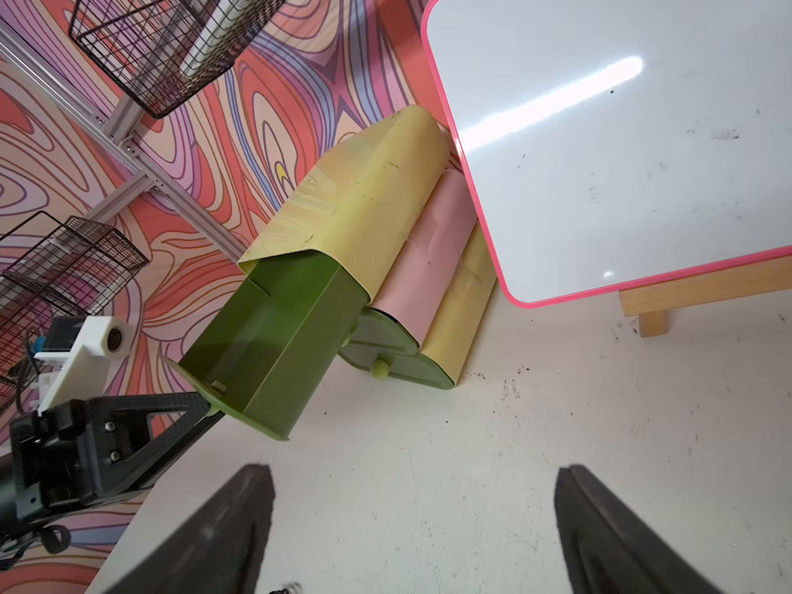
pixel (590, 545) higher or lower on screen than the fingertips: lower
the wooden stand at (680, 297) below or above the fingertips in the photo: above
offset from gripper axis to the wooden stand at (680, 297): 21cm to the right, 3cm down
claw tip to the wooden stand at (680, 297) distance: 27cm
